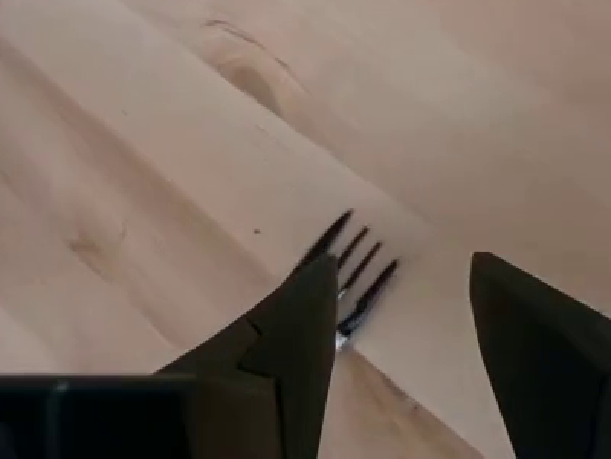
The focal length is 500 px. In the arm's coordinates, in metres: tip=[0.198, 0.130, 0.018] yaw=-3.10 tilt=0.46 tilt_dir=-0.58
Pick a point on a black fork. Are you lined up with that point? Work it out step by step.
Black fork: pixel (368, 300)
Going straight down, the gripper lands at: (440, 246)
Offset right in the image: about -0.021 m
Offset up in the image: about -0.017 m
Image right, in the arm's axes = (cos(yaw), sin(yaw)) = (cos(-3.10), sin(-3.10)) = (-0.999, -0.042)
Image up, in the arm's axes = (-sin(yaw), cos(yaw)) = (0.042, -0.999)
Move = offset right * image right + offset up * image up = -0.021 * (-0.999, -0.042) + (-0.017) * (0.042, -0.999) = (0.020, 0.018) m
New position = tip + move = (0.198, 0.130) + (0.020, 0.018) = (0.218, 0.148) m
Length of the move = sqrt(0.020^2 + 0.018^2) = 0.027 m
Lined up (within 0.02 m)? 0.027 >= 0.02, so no
